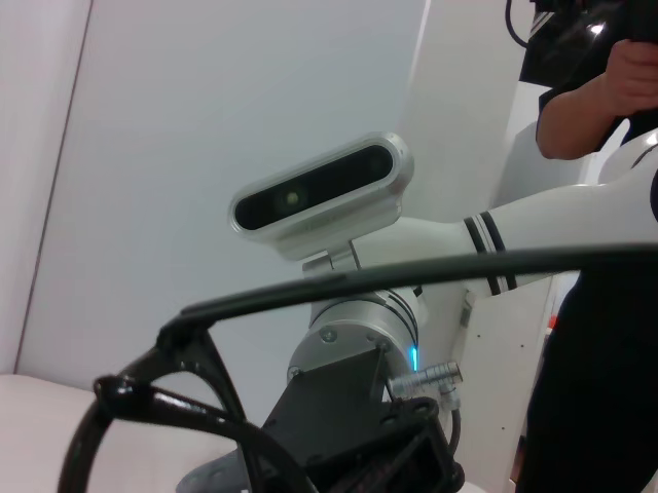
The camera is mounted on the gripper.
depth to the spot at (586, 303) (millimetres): 931
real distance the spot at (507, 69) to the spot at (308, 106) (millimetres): 1174
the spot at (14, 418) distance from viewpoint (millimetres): 636
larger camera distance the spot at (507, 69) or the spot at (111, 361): spot at (507, 69)
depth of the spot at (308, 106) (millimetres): 759
